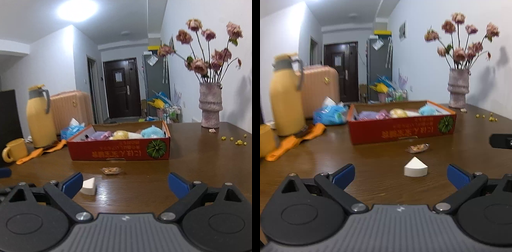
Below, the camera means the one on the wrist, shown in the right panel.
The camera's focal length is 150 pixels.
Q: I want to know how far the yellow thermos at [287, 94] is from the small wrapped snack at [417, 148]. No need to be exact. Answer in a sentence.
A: It comes to 0.49 meters.
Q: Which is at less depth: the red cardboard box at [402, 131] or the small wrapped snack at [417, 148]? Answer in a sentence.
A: The small wrapped snack is nearer.
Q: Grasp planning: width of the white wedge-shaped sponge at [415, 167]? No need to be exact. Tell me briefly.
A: Approximately 0.04 meters.
